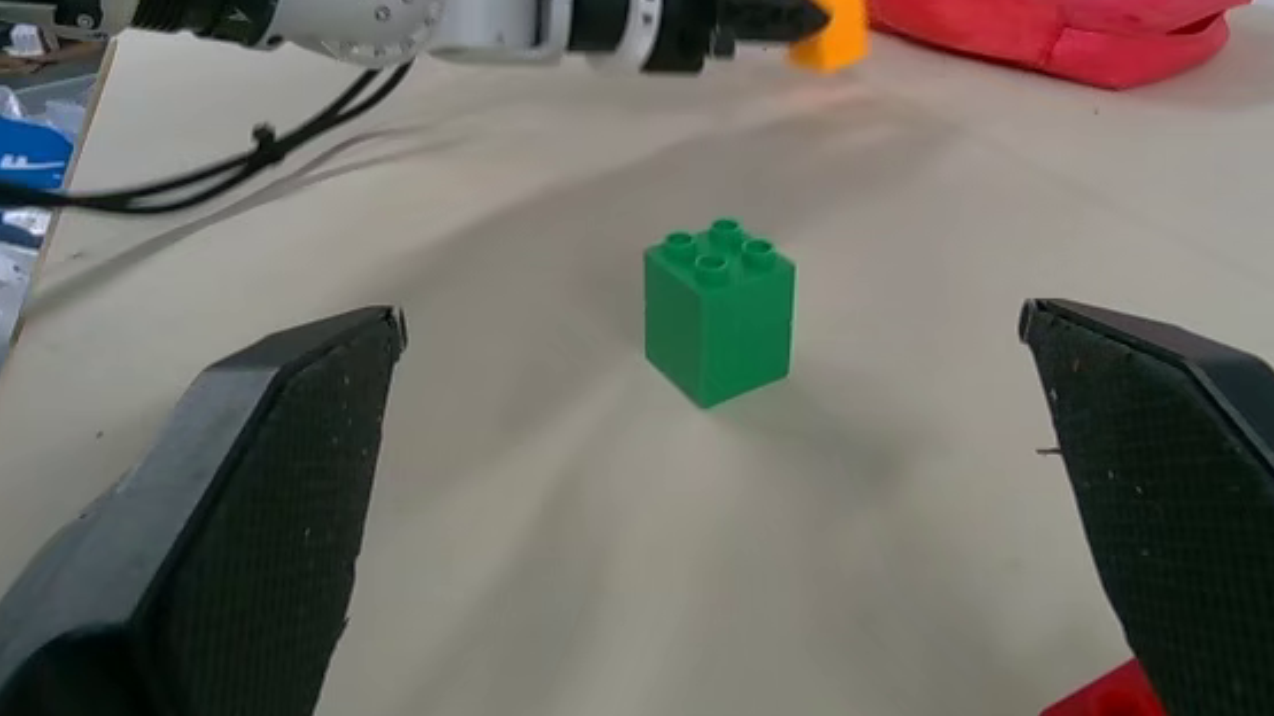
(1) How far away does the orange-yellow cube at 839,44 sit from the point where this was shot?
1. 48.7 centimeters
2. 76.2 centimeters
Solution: 1
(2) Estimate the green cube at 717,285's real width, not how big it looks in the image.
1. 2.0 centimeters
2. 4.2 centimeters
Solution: 2
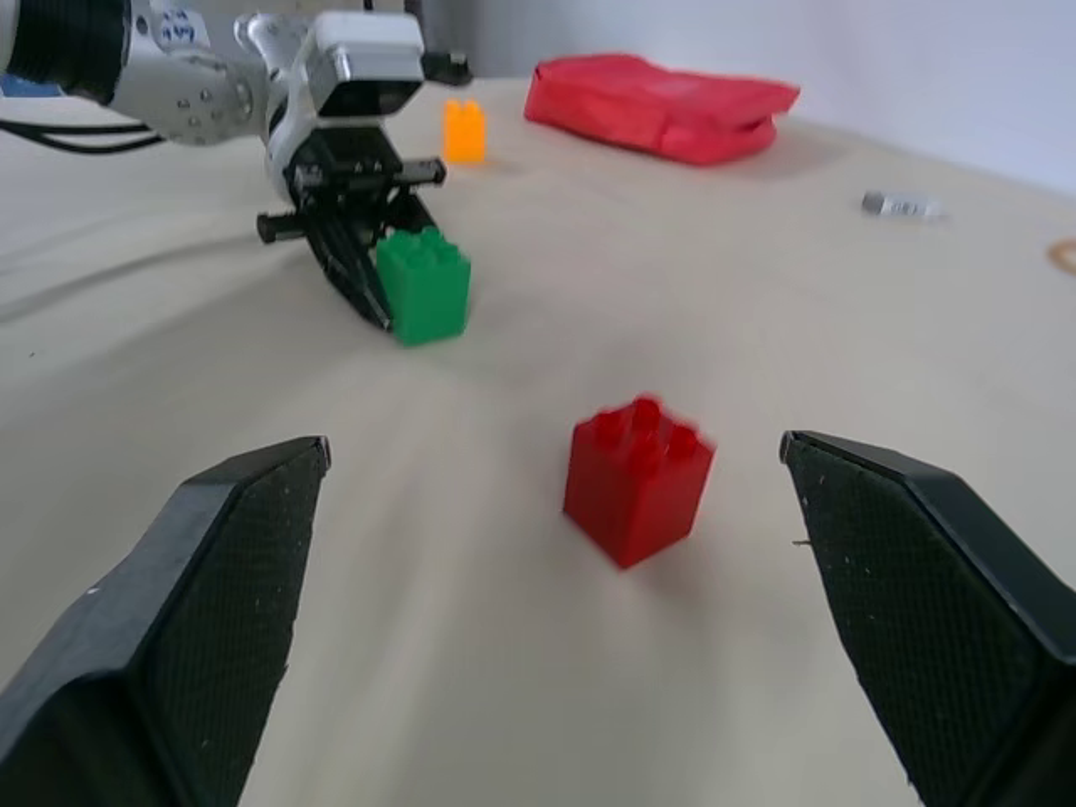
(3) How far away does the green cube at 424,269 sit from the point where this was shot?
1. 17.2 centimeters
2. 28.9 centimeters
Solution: 2
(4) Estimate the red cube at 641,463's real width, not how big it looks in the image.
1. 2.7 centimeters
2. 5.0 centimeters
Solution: 2
